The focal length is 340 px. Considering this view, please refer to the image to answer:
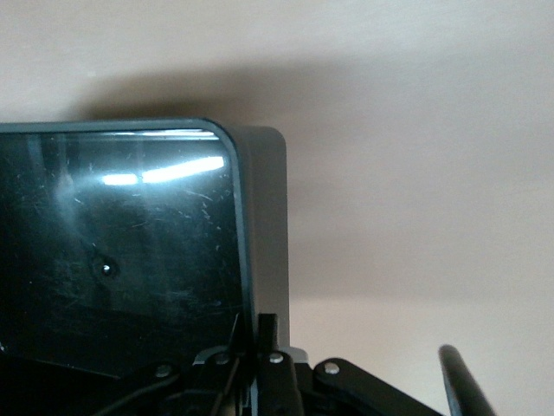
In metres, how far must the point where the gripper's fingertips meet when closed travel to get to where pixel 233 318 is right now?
0.086

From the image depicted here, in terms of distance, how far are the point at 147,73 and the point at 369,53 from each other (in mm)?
204

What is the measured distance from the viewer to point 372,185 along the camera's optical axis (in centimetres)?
33.4

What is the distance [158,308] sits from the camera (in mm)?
251

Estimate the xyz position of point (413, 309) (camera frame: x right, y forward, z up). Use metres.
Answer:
(0.158, 0.392, -0.118)

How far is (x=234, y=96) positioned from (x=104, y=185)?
0.486 ft

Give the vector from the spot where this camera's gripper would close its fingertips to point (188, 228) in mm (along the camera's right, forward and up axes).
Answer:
(-49, 58, 47)

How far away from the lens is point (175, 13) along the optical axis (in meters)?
0.291

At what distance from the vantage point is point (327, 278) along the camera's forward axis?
1.277 feet

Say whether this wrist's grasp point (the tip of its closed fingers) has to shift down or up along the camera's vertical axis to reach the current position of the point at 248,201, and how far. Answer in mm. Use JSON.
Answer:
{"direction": "up", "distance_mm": 63}

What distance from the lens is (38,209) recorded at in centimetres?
24.9

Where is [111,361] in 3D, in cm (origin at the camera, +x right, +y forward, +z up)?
(-14.2, 28.1, -12.9)

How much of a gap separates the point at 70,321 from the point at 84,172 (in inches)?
5.40

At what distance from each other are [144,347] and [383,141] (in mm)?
274

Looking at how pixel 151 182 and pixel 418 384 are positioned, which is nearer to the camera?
pixel 151 182

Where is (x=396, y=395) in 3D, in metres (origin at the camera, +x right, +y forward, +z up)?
(0.034, 0.095, -0.053)

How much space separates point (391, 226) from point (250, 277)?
255mm

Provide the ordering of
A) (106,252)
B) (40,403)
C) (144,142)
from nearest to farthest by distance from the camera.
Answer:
(144,142), (106,252), (40,403)

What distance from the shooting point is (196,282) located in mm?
235

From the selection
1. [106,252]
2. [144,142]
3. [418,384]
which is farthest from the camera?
[418,384]

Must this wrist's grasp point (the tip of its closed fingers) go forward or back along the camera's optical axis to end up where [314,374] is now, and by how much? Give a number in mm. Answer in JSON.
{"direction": "back", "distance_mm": 53}

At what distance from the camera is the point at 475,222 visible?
335mm

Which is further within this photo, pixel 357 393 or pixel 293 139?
pixel 293 139

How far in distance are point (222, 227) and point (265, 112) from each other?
146 millimetres

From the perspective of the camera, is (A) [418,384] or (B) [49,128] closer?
(B) [49,128]

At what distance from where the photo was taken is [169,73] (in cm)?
31.4

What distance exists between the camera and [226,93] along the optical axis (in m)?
0.315
